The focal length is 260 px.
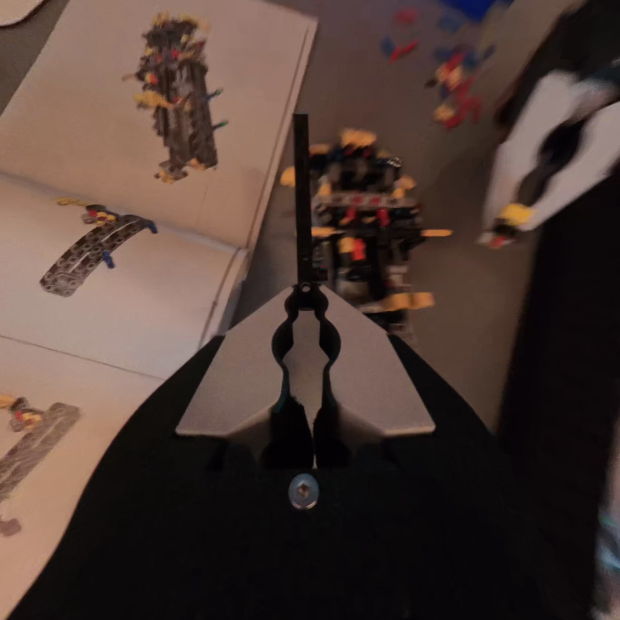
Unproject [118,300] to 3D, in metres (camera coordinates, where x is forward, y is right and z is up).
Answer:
(0.152, -0.112, 0.006)

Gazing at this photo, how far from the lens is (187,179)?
0.20 m

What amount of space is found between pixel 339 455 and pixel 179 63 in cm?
34.3

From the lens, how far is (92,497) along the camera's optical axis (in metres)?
0.05

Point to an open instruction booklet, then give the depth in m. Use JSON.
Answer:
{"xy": [134, 234], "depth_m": 0.156}

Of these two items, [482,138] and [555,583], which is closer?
[555,583]

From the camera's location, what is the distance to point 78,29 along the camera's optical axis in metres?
0.21

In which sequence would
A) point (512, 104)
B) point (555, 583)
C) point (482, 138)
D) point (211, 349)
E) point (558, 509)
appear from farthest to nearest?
point (482, 138), point (558, 509), point (512, 104), point (211, 349), point (555, 583)

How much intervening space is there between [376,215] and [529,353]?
18.2 cm

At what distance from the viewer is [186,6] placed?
232 millimetres

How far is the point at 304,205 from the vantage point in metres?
0.14

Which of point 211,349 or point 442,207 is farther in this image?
point 442,207

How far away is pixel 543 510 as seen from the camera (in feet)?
0.65

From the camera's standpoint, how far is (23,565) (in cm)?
14.4

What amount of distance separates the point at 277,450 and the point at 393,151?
284 mm

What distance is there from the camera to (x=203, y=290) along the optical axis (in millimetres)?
159

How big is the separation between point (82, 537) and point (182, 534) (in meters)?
0.02

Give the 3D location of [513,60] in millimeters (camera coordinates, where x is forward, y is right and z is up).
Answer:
(315, 246, 302)
